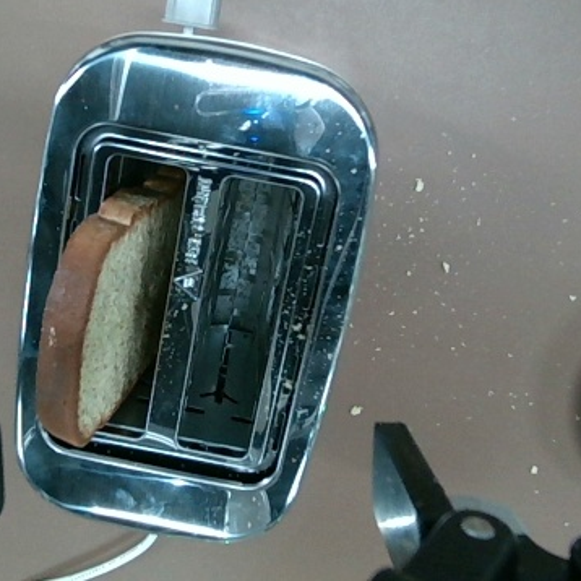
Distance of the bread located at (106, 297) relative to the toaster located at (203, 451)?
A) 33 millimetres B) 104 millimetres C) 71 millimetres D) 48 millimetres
B
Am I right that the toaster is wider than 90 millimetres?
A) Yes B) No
A
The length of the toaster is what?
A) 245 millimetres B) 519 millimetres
A
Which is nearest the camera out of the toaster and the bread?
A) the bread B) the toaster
A
